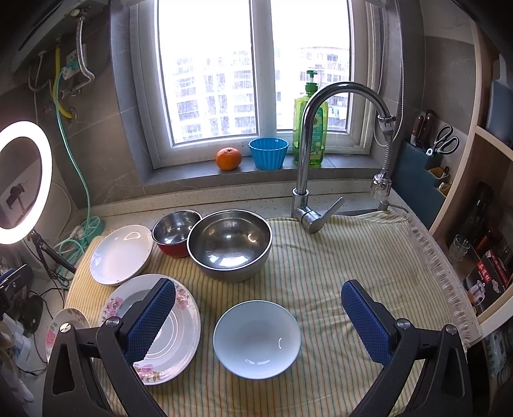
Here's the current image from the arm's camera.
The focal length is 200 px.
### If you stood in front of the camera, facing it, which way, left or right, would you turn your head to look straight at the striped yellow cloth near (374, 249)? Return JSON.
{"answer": "left"}

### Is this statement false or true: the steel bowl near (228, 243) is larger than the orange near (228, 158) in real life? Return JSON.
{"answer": "true"}

